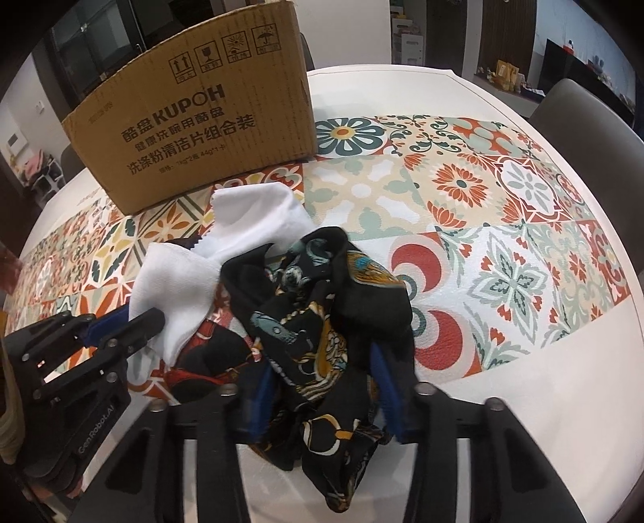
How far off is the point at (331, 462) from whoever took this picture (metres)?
It's 0.076 m away.

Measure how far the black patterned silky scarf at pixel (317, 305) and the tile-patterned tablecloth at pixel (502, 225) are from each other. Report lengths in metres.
About 0.163 m, straight-line.

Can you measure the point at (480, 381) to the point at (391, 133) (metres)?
roughly 0.243 m

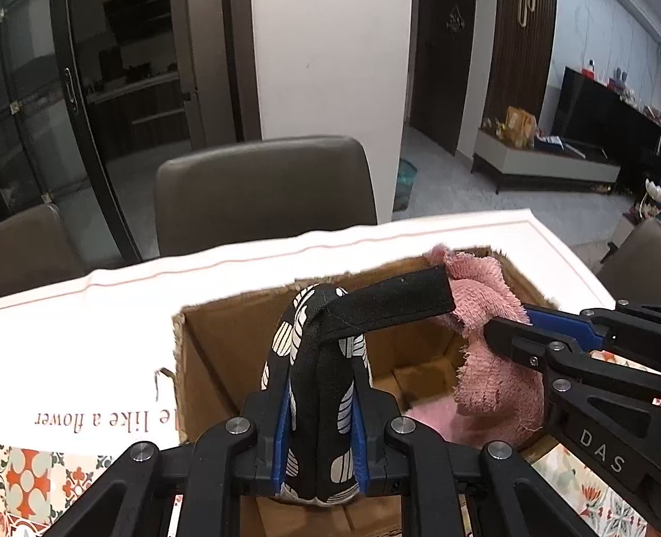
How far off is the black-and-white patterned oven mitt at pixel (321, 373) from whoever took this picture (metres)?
It's 0.094 m away.

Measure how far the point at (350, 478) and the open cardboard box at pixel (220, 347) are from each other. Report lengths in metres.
About 0.133 m, straight-line.

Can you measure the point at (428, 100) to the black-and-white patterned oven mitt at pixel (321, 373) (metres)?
roughly 3.338 m

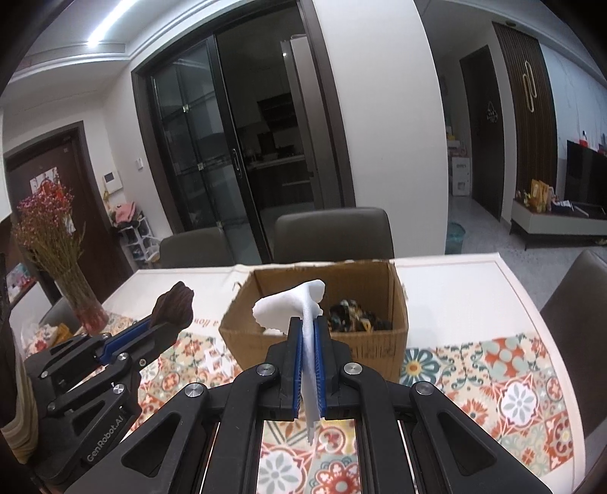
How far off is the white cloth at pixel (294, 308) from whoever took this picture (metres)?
It's 0.126 m away.

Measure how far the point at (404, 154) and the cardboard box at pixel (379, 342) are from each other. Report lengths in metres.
About 1.231 m, straight-line.

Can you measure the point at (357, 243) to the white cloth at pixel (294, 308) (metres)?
roughly 0.577 m

